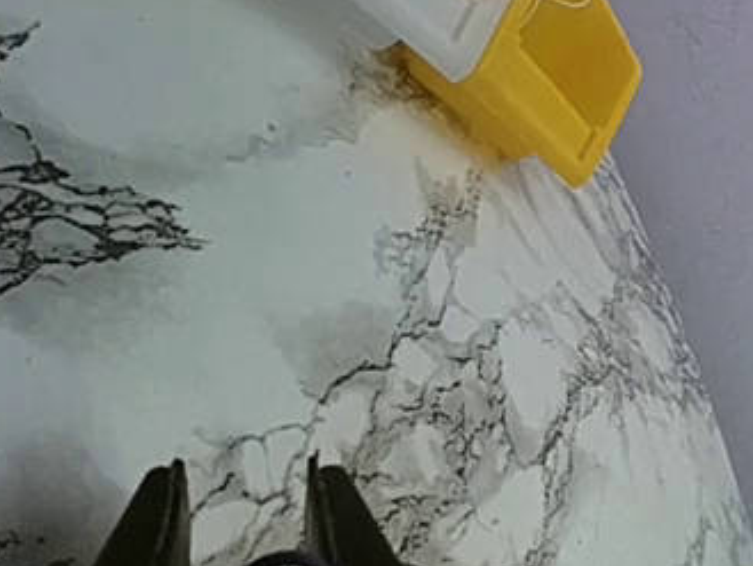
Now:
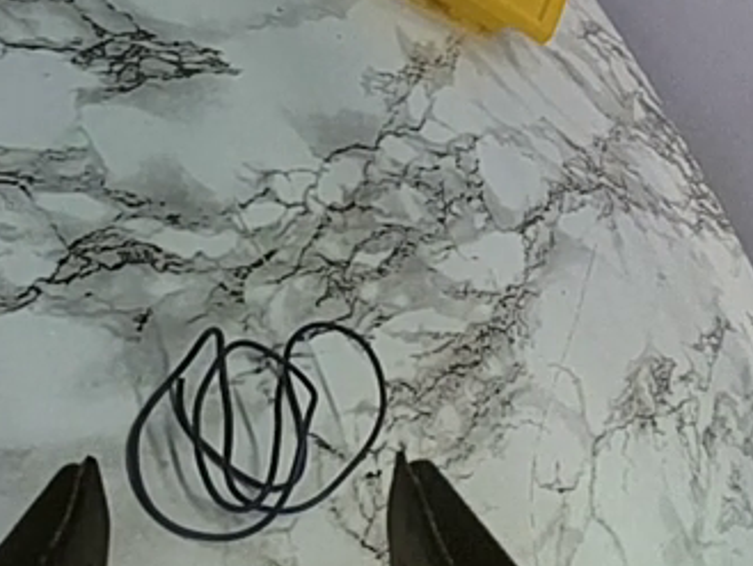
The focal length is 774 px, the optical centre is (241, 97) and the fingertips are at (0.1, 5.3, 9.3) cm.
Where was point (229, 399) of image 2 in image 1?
out of view
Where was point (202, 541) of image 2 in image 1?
out of view
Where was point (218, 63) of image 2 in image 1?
[171, 228]
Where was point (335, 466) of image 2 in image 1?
out of view
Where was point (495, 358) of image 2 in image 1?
out of view
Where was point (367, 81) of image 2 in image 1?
[380, 249]
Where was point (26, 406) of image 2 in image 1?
out of view
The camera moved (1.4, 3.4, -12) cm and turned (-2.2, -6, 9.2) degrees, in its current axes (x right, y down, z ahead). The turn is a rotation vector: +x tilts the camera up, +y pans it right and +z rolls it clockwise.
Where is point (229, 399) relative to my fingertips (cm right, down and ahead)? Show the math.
In image 1: out of view, so can't triangulate
Estimated depth ≈ 19.7 cm
Right of the camera ≈ -0.3 cm
Down from the camera ≈ 8.1 cm
Offset = (right, down, depth) - fingertips = (-0.3, 8.1, 19.7) - (0.1, 5.3, 9.3) = (-0.4, 2.8, 10.4) cm
Between the fingers? no
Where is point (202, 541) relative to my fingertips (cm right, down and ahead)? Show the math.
In image 1: out of view, so can't triangulate
Estimated depth ≈ 16.5 cm
Right of the camera ≈ -0.9 cm
Down from the camera ≈ 10.7 cm
Offset = (right, down, depth) - fingertips = (-0.9, 10.7, 16.5) - (0.1, 5.3, 9.3) = (-1.0, 5.4, 7.2) cm
Between the fingers? no
